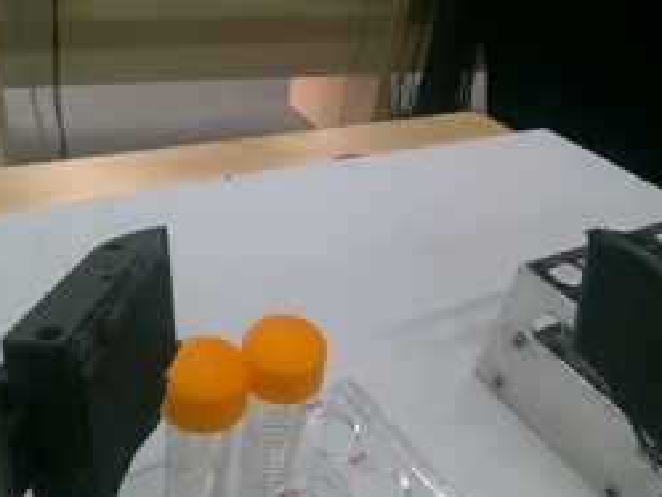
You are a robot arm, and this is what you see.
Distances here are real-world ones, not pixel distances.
Q1. Distance, the point at (556,91) to the point at (533,386)?
A1. Approximately 123.8 cm

Q2. Distance, the point at (65,261) to the point at (163,11)?
A2. Approximately 129.7 cm

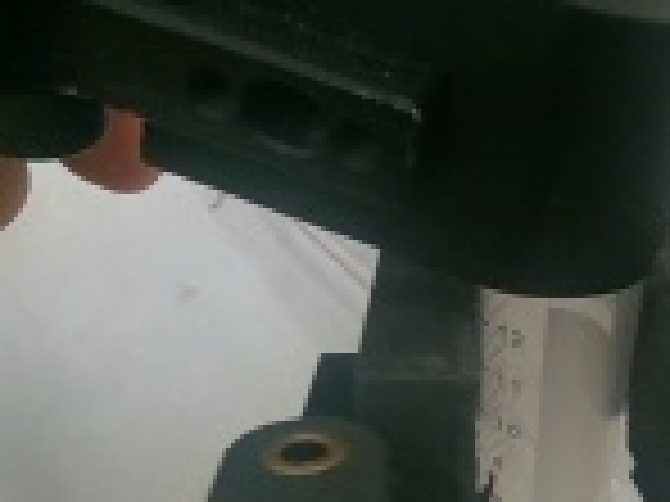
Q3. Distance, the point at (486,146) to the point at (151,364)?
A3. Approximately 20.6 cm

Q4. Distance, the point at (38,323) to the point at (160,468)?
A4. Approximately 6.9 cm

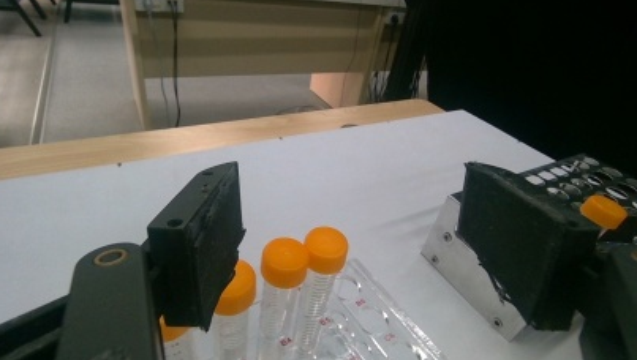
Q5. Distance, the point at (495,297) to the point at (487,248)?
A5. Approximately 21.5 cm

Q6. Distance, the point at (430,223) to the point at (324,127)?
A6. Approximately 25.1 cm

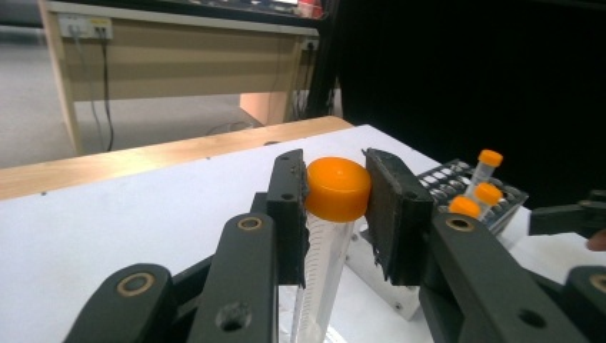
Q7. Distance, the point at (116,19) to the point at (266,303)?
A7. Approximately 154.4 cm

Q8. Distance, the point at (57,110) to the point at (362,149)?
A8. Approximately 212.8 cm

